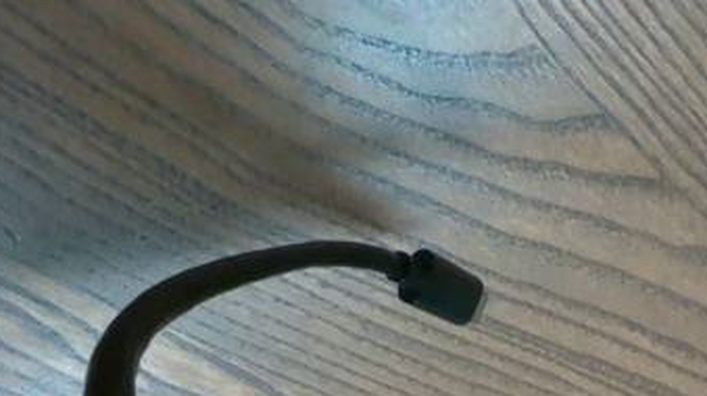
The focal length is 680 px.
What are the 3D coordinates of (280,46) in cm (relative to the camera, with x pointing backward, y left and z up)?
(-16.5, 1.7, 3.6)

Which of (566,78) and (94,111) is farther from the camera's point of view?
(566,78)

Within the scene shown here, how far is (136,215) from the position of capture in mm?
170

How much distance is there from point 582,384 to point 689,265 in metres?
0.055

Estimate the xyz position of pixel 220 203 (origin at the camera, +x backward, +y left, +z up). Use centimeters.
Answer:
(-17.5, 3.4, -0.1)

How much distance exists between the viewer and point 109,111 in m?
0.160

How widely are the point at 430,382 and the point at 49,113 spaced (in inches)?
5.27

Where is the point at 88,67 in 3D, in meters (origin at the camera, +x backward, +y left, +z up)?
(-0.156, 0.059, 0.029)

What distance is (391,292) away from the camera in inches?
7.77

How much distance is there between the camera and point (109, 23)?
15.4 centimetres

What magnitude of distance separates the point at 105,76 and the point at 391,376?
0.118 m

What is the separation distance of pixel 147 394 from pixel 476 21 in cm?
13.4

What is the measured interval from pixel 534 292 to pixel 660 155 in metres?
0.057

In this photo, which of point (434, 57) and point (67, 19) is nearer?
point (67, 19)

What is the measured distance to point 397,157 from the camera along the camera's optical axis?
7.19 inches

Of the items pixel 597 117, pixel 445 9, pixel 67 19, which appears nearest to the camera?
pixel 67 19

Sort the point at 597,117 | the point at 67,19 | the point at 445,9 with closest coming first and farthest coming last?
1. the point at 67,19
2. the point at 445,9
3. the point at 597,117

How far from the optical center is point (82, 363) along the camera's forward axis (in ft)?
0.591

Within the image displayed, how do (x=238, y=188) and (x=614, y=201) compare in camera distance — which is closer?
(x=238, y=188)

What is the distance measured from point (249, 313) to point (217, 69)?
0.220ft

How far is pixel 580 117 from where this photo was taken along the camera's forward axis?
193 mm

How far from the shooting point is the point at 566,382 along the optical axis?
0.229 metres

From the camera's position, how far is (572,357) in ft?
0.741
